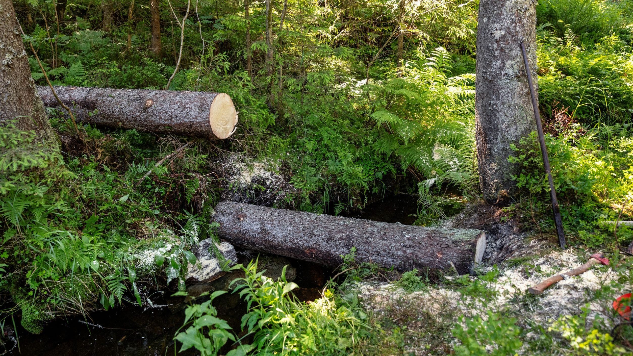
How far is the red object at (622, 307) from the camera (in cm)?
209.8
